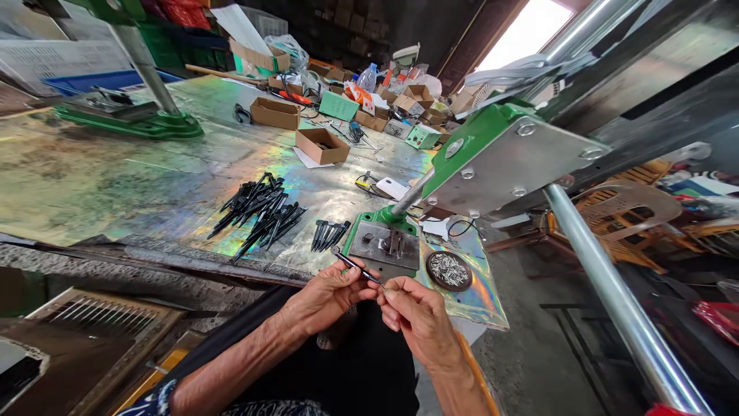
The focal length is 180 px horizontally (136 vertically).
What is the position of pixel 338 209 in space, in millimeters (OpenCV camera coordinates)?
(-70, 4, 482)

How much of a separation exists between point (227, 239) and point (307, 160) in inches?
14.31

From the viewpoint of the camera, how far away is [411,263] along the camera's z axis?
14.73 inches

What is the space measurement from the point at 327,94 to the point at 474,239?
0.927 metres

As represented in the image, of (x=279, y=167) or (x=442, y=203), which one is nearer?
(x=442, y=203)

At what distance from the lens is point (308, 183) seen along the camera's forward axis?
518 mm

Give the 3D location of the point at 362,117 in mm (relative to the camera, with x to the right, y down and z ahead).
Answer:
(-7, -569, 852)

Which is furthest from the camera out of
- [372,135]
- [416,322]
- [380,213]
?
[372,135]

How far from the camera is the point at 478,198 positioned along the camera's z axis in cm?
19.7

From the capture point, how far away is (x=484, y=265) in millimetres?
498

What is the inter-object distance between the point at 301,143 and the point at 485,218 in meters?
1.734

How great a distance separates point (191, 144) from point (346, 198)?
46.3 centimetres

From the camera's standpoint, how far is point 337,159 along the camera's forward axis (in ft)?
2.004

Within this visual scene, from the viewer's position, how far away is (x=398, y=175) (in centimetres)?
69.9

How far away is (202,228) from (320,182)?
0.995 feet

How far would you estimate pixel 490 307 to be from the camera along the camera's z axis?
41.1 cm

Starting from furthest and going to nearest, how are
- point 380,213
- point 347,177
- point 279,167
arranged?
1. point 347,177
2. point 279,167
3. point 380,213

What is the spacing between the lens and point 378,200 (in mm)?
544

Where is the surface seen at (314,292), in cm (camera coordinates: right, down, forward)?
(-5.7, 12.8, 20.9)

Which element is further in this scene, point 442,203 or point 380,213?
point 380,213

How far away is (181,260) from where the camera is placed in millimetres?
309

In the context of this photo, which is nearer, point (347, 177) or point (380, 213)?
point (380, 213)

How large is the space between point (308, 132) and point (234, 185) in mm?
365
